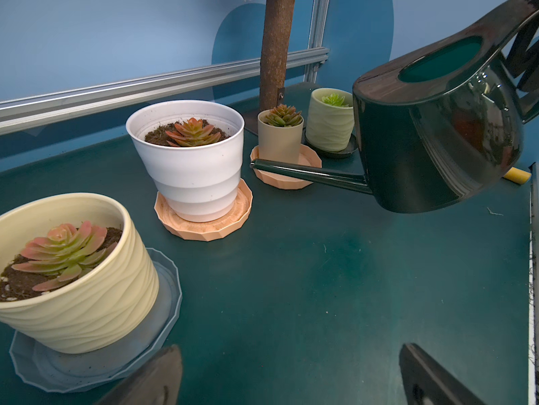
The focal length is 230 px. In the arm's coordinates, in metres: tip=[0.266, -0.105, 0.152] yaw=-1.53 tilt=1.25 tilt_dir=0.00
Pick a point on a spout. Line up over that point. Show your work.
Spout: at (307, 172)
Going straight down, the gripper lands at: (274, 402)
Offset right in the image ≈ 0.029 m
Offset up in the image ≈ 0.213 m
Image right, in the arm's axes = (cos(yaw), sin(yaw)) = (cos(-1.53), sin(-1.53)) = (0.041, -0.999)
Image up, in the arm's axes = (-sin(yaw), cos(yaw)) = (0.999, 0.041)
Move = offset right × image right + offset up × image up = 0.029 × (0.041, -0.999) + 0.213 × (0.999, 0.041) = (0.214, -0.020) m
Target = tip + move = (0.266, -0.105) + (0.214, -0.020) = (0.480, -0.125) m
Distance to move = √(0.214² + (-0.020)²) = 0.215 m
Lined up before the move (within 0.02 m)? 0.215 ≥ 0.02, so no
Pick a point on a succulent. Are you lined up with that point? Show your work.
Succulent: at (192, 133)
Going straight down, the gripper lands at: (274, 402)
Offset right in the image ≈ -0.117 m
Offset up in the image ≈ 0.231 m
Image right, in the arm's axes = (cos(yaw), sin(yaw)) = (cos(-1.53), sin(-1.53)) = (0.041, -0.999)
Image up, in the arm's axes = (-sin(yaw), cos(yaw)) = (0.999, 0.041)
Move = offset right × image right + offset up × image up = -0.117 × (0.041, -0.999) + 0.231 × (0.999, 0.041) = (0.226, 0.126) m
Target = tip + move = (0.266, -0.105) + (0.226, 0.126) = (0.492, 0.021) m
Distance to move = √(0.226² + 0.126²) = 0.259 m
Lined up (within 0.02 m)? 0.259 ≥ 0.02, so no
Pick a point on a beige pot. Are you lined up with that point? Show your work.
Beige pot: at (280, 143)
Going straight down, the gripper lands at: (274, 402)
Offset right in the image ≈ -0.009 m (measured in the arm's xy plane; from this camera angle, the point appears right of the landing spot)
Offset up in the image ≈ 0.327 m
Image right, in the arm's axes = (cos(yaw), sin(yaw)) = (cos(-1.53), sin(-1.53)) = (0.041, -0.999)
Image up, in the arm's axes = (-sin(yaw), cos(yaw)) = (0.999, 0.041)
Move = offset right × image right + offset up × image up = -0.009 × (0.041, -0.999) + 0.327 × (0.999, 0.041) = (0.326, 0.022) m
Target = tip + move = (0.266, -0.105) + (0.326, 0.022) = (0.592, -0.083) m
Distance to move = √(0.326² + 0.022²) = 0.327 m
Lined up (within 0.02 m)? 0.327 ≥ 0.02, so no
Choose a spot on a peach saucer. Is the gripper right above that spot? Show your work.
Peach saucer: at (203, 224)
Going straight down, the gripper lands at: (274, 402)
Offset right in the image ≈ -0.107 m
Offset up in the image ≈ 0.181 m
Image right, in the arm's axes = (cos(yaw), sin(yaw)) = (cos(-1.53), sin(-1.53)) = (0.041, -0.999)
Image up, in the arm's axes = (-sin(yaw), cos(yaw)) = (0.999, 0.041)
Move = offset right × image right + offset up × image up = -0.107 × (0.041, -0.999) + 0.181 × (0.999, 0.041) = (0.176, 0.114) m
Target = tip + move = (0.266, -0.105) + (0.176, 0.114) = (0.442, 0.009) m
Distance to move = √(0.176² + 0.114²) = 0.210 m
Lined up (within 0.02 m)? 0.210 ≥ 0.02, so no
